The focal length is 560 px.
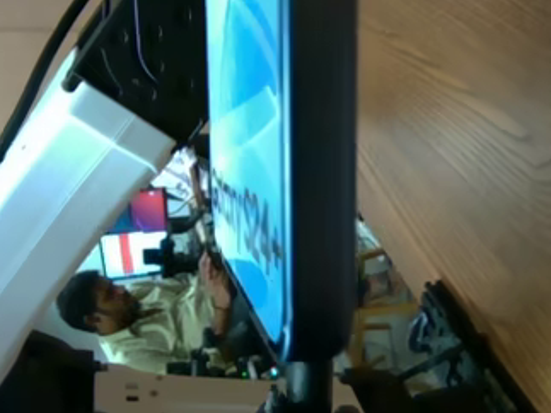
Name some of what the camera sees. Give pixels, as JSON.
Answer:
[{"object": "screen", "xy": [135, 214]}]

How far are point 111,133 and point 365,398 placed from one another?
1.001 feet

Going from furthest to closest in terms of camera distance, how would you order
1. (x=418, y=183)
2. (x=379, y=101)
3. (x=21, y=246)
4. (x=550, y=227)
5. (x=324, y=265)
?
1. (x=379, y=101)
2. (x=418, y=183)
3. (x=550, y=227)
4. (x=21, y=246)
5. (x=324, y=265)

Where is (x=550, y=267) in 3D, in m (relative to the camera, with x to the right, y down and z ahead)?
(0.218, 0.048, 0.419)

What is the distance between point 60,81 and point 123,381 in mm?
207

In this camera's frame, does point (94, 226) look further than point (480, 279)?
No

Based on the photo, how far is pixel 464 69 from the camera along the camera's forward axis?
515 millimetres

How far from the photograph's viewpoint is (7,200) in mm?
278

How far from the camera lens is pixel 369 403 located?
446 mm

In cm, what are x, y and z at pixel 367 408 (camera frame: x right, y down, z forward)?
(7.6, 16.5, 44.1)

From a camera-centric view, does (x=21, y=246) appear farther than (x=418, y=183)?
No

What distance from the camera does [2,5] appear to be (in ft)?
2.554

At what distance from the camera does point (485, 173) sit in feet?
1.625

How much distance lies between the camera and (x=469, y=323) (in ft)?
1.743

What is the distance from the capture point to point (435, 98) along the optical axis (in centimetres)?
57.2

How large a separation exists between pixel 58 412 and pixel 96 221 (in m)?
0.133

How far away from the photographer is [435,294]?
571 mm

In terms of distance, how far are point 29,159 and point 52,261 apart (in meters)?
0.055
